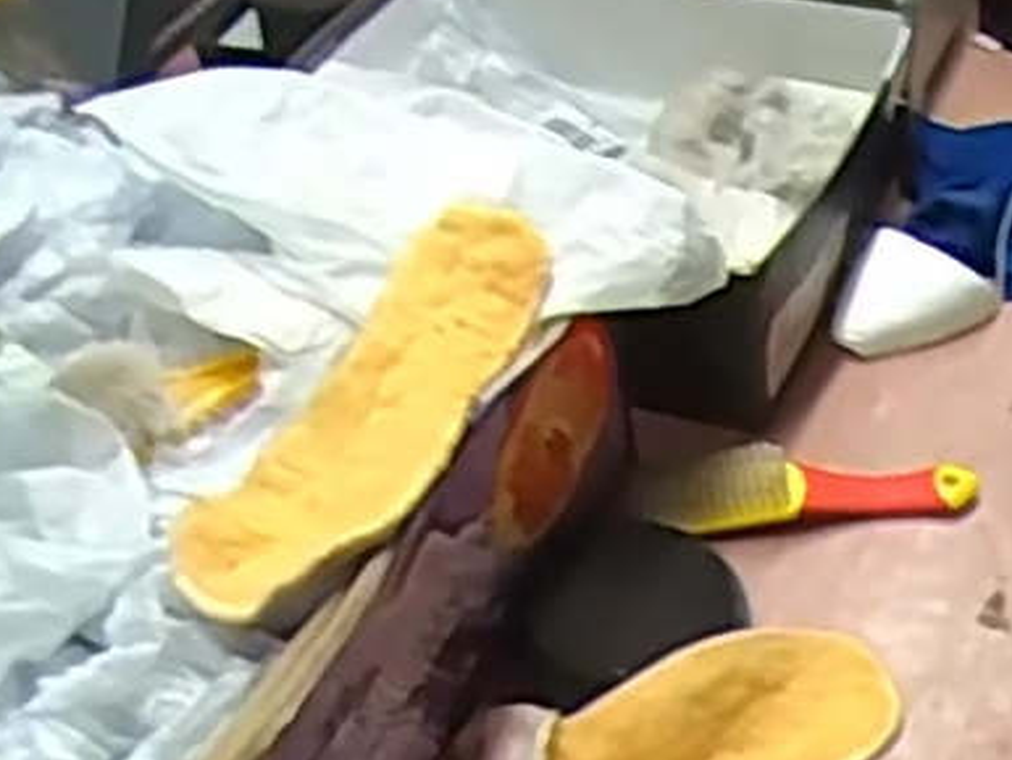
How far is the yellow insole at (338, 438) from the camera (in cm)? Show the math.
Opposite edges: (535, 225), (210, 617)
Actual span ~ 18.7 cm
Apparent span = sqrt((535 - 210)**2 + (617 - 225)**2) = 509 px
Focal length ~ 1640 px
Distance = focal length * actual span / apparent span = 1640 * 18.7 / 509 = 60.3 cm
